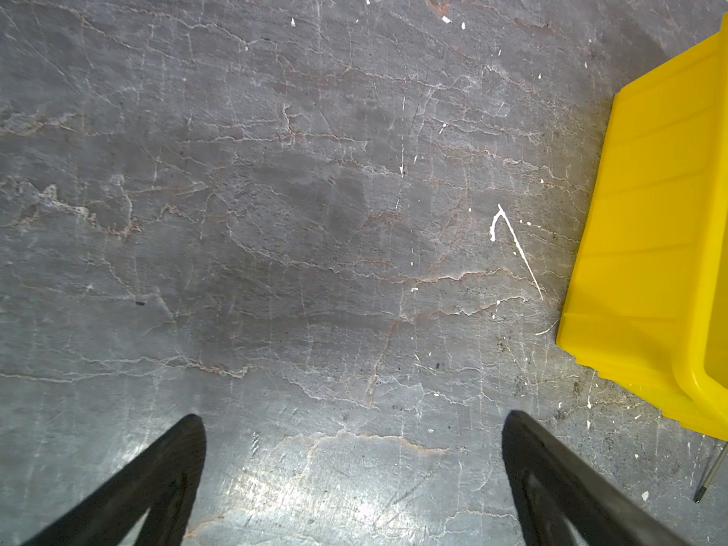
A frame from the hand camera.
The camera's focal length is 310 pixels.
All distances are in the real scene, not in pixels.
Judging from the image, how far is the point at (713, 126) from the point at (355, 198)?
21cm

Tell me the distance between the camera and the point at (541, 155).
23cm

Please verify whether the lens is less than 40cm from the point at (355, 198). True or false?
True

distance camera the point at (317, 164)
17cm

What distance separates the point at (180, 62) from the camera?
15cm

